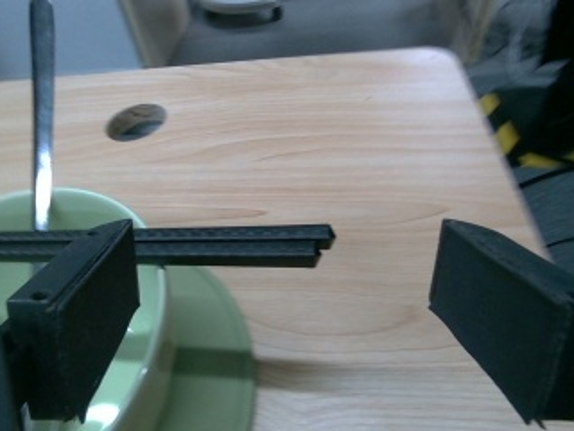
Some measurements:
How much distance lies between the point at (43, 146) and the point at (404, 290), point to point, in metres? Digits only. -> 0.167
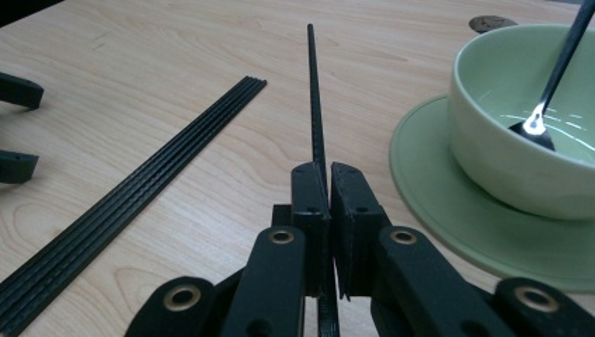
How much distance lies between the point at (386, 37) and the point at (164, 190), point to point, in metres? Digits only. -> 0.266
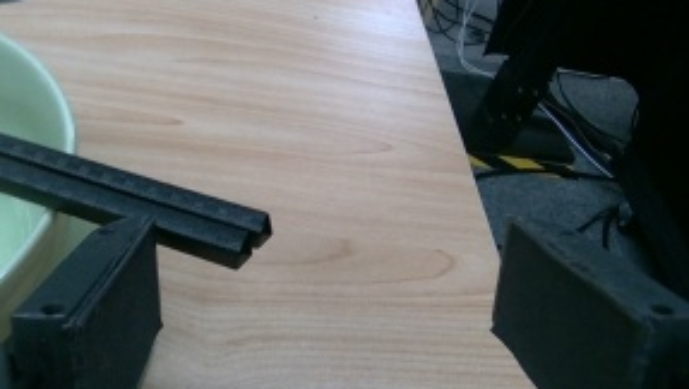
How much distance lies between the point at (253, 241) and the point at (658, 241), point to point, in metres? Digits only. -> 1.208
